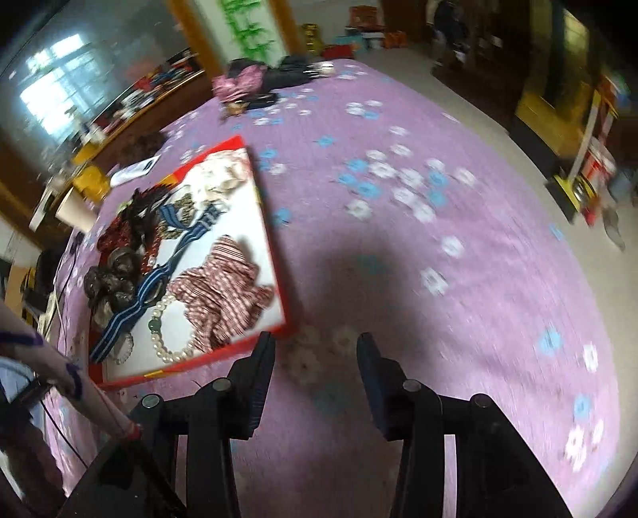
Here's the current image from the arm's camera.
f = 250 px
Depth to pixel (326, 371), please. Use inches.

6.3

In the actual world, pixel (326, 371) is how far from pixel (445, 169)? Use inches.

8.8

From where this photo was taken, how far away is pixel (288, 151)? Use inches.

11.1

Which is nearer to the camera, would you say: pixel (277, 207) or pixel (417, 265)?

pixel (417, 265)

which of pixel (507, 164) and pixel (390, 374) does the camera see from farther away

pixel (507, 164)

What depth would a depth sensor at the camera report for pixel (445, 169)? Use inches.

8.3

